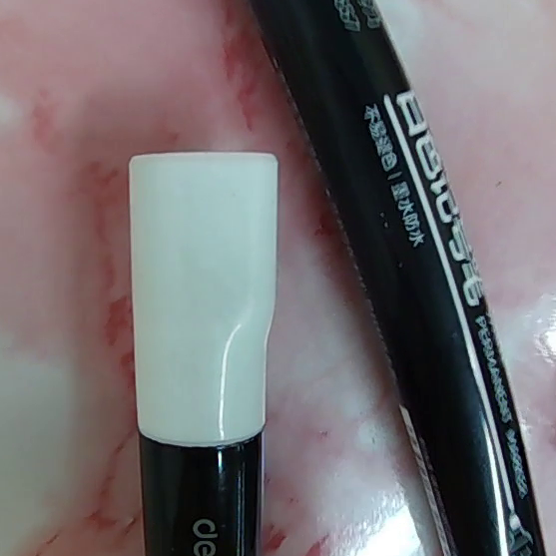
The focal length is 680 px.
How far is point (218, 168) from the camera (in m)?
0.069
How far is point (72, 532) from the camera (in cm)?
9.2
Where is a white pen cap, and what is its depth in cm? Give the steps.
Position in the image: (204, 211)
Edge pixels: (203, 153), (203, 445)
Size in the image = 445 − 153 = 292 px
Physical size ≈ 3.1 cm
Distance = focal length × physical size ÷ size in the image = 680 × 3.1 ÷ 292 = 7.2 cm
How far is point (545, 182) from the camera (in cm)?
8.8
